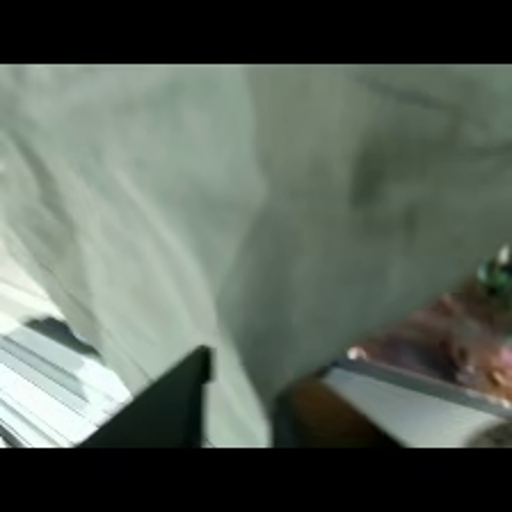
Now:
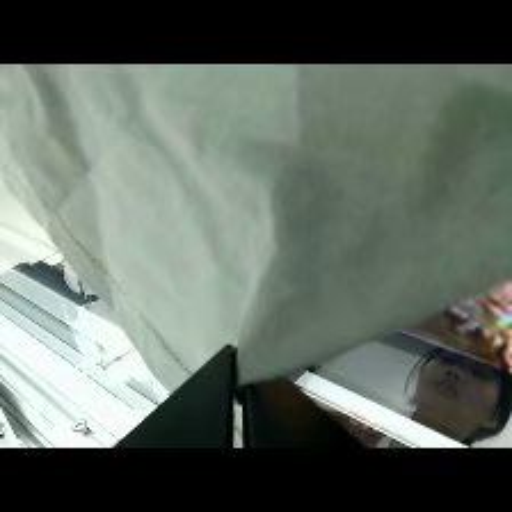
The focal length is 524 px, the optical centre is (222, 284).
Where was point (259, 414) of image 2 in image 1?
on the gripper
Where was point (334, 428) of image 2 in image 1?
on the gripper
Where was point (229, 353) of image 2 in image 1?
on the gripper
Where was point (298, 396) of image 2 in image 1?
on the gripper
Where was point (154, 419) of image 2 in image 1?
on the gripper
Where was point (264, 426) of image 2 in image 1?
on the gripper
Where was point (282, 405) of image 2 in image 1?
on the gripper
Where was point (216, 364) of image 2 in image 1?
on the gripper
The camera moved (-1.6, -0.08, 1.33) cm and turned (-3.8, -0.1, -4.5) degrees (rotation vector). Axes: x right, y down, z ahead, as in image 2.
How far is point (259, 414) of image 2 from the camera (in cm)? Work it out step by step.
Match in image 1: it moves with the camera, so can't triangulate
Estimated depth ~ 11.8 cm
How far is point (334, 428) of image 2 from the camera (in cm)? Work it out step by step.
Match in image 1: it moves with the camera, so can't triangulate
Estimated depth ~ 11.0 cm
